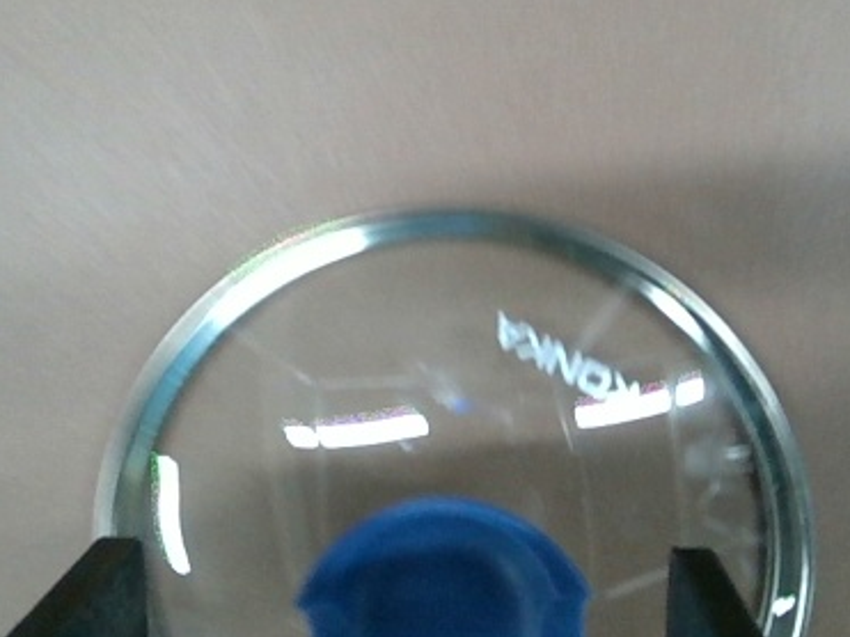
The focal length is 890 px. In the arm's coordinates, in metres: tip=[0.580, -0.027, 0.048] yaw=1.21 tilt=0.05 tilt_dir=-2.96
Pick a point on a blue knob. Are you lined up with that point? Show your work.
Blue knob: at (443, 608)
Where the gripper would land: (407, 597)
Gap right in the picture ~ 0.007 m
Gap up in the picture ~ -0.002 m
Picture right, in the arm's axes = (cos(yaw), sin(yaw)) = (cos(1.21), sin(1.21)) = (0.353, 0.936)
Picture up, in the arm's axes = (-sin(yaw), cos(yaw)) = (-0.936, 0.353)
Move = gap right * picture right + gap up * picture up = 0.007 * (0.353, 0.936) + (-0.002) * (-0.936, 0.353) = (0.004, 0.006) m
Target = tip + move = (0.580, -0.027) + (0.004, 0.006) = (0.584, -0.021) m
Length of the move = sqrt(0.004**2 + 0.006**2) = 0.007 m
Lined up (within 0.02 m)? 0.007 < 0.02, so yes
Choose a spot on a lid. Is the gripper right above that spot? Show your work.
Lid: at (505, 360)
Where the gripper would land: (407, 597)
Gap right in the picture ~ 0.020 m
Gap up in the picture ~ 0.035 m
Picture right, in the arm's axes = (cos(yaw), sin(yaw)) = (cos(1.21), sin(1.21)) = (0.353, 0.936)
Picture up, in the arm's axes = (-sin(yaw), cos(yaw)) = (-0.936, 0.353)
Move = gap right * picture right + gap up * picture up = 0.020 * (0.353, 0.936) + 0.035 * (-0.936, 0.353) = (-0.026, 0.031) m
Target = tip + move = (0.580, -0.027) + (-0.026, 0.031) = (0.554, 0.004) m
Length of the move = sqrt((-0.026)**2 + 0.031**2) = 0.040 m
Lined up (within 0.02 m)? 0.040 >= 0.02, so no
